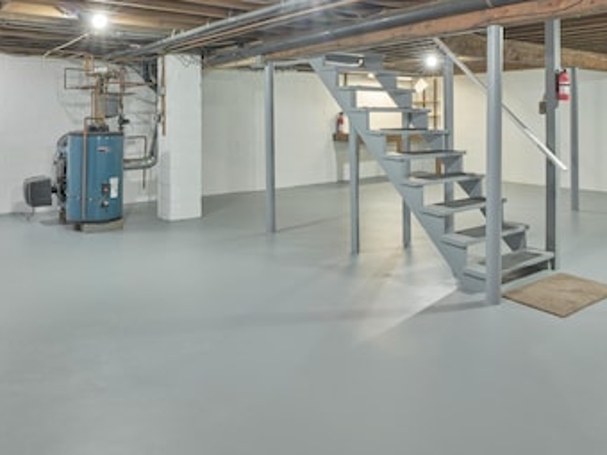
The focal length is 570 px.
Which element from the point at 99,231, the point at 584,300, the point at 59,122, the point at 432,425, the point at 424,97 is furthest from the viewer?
the point at 424,97

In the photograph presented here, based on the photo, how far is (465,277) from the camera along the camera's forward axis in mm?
4020

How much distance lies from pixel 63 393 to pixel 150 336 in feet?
2.24

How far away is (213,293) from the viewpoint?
4.13 metres

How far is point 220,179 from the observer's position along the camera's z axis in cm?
930

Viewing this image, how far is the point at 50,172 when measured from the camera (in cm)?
794

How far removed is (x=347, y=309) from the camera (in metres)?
3.70

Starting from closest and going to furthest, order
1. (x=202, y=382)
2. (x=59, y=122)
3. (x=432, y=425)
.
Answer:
(x=432, y=425) → (x=202, y=382) → (x=59, y=122)

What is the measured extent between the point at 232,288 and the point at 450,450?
94.2 inches

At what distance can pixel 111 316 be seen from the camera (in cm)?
375

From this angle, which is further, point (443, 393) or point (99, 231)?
point (99, 231)

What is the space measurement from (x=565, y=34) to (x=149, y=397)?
5554 mm

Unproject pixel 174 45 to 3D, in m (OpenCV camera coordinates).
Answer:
(-1.39, -2.00, 6.23)

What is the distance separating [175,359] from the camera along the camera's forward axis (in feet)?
10.1

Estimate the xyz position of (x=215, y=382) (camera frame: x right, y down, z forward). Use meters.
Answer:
(-0.40, 0.72, 2.78)

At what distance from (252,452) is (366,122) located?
3.29 m

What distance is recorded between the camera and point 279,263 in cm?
490

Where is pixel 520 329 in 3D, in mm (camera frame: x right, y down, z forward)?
(1284, 599, 3271)

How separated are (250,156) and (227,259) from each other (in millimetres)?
4724

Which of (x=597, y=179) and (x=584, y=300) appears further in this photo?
(x=597, y=179)

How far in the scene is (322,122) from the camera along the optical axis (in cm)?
1034

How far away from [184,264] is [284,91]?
18.4ft

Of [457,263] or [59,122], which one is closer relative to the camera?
[457,263]
